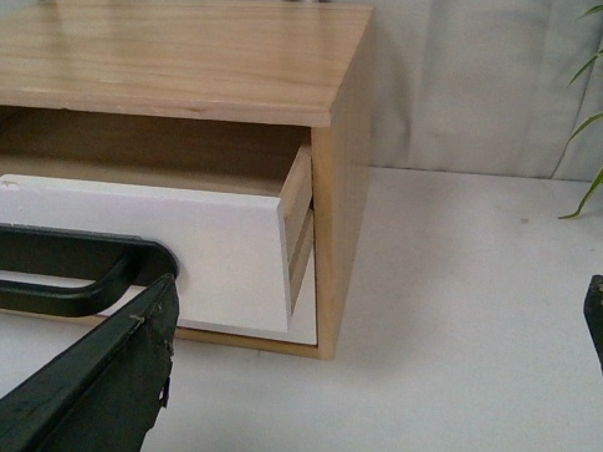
gripper lateral delta to the black handle at column 46, row 269 = Left 15 centimetres
jaw tips to the black handle at column 46, row 269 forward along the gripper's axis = 11 centimetres
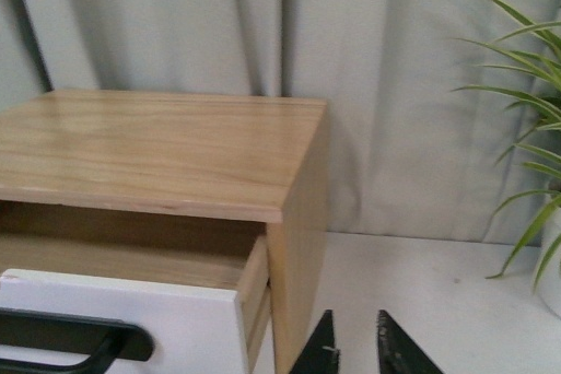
gripper lateral delta to the drawer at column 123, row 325 = Left 11 centimetres
jaw tips to the drawer forward along the gripper's axis = 11 centimetres
